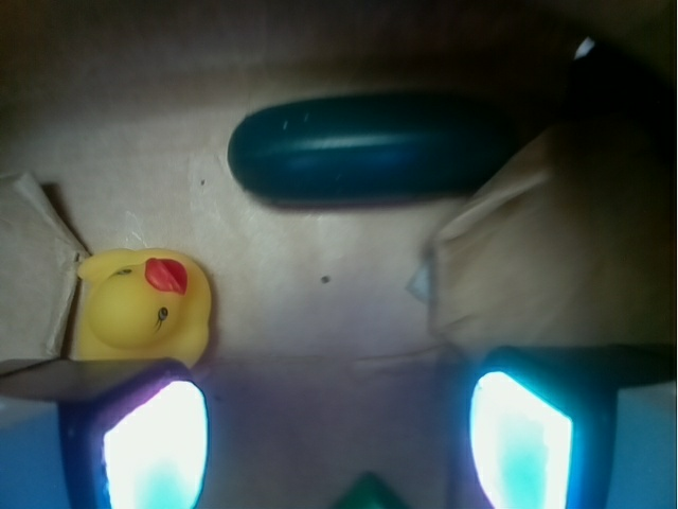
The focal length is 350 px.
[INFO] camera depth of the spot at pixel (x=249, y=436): 9.7 cm
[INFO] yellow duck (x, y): (x=141, y=309)
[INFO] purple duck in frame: False
